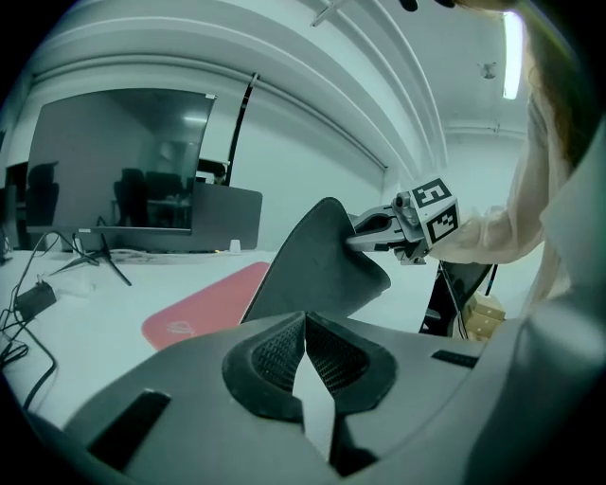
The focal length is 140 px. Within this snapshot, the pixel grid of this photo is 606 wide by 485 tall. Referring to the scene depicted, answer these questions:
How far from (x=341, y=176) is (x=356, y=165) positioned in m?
0.295

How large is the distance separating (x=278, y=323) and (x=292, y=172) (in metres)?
0.975

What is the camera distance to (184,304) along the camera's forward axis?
206 mm

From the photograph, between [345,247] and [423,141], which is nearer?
[345,247]

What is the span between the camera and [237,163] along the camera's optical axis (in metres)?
0.692

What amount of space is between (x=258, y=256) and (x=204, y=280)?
26.1 cm

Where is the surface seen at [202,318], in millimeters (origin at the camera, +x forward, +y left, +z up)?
(190, 168, -127)

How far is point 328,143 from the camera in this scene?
1034 mm

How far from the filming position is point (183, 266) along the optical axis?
0.341 metres

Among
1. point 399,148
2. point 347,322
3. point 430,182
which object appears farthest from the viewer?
point 399,148

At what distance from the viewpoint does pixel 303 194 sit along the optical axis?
3.288 ft

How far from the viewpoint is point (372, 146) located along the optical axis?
1.272 m

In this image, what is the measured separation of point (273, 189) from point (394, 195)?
1.580 meters

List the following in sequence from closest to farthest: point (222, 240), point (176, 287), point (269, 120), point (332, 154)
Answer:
point (176, 287) < point (222, 240) < point (269, 120) < point (332, 154)

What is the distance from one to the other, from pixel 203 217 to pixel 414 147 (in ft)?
7.929

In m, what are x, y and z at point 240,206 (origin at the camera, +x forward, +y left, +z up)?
(0.503, 0.238, 0.131)

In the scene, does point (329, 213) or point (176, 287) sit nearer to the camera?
point (329, 213)

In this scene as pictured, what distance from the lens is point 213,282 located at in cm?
30.4

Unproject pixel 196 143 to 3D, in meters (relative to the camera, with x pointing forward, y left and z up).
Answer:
(0.252, 0.256, 0.234)

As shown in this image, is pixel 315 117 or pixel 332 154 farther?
pixel 332 154

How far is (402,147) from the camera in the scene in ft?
4.481

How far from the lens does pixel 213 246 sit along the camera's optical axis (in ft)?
1.574

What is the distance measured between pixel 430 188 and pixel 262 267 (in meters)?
0.466
